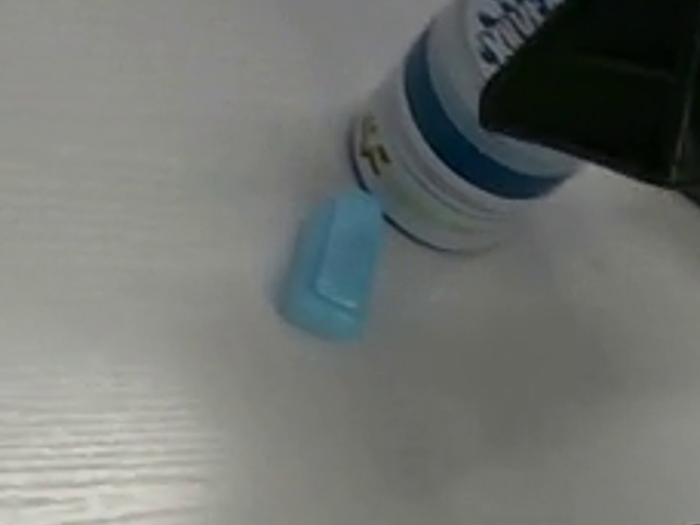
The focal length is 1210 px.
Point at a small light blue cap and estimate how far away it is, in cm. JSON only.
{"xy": [336, 259], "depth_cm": 34.9}
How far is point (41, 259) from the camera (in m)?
0.33
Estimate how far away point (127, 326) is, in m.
0.33
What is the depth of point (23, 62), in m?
0.34
